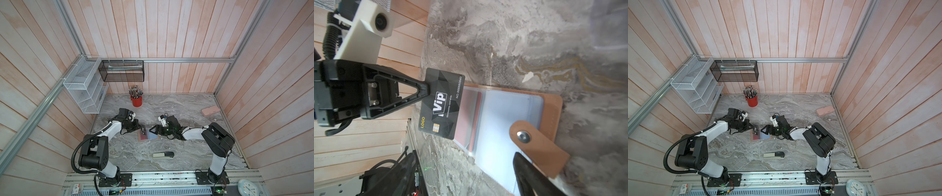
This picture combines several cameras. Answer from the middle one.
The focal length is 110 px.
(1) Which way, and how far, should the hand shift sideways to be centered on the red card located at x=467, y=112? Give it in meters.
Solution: Right by 0.003 m.
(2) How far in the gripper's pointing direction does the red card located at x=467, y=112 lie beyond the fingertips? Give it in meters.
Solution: 0.084 m.
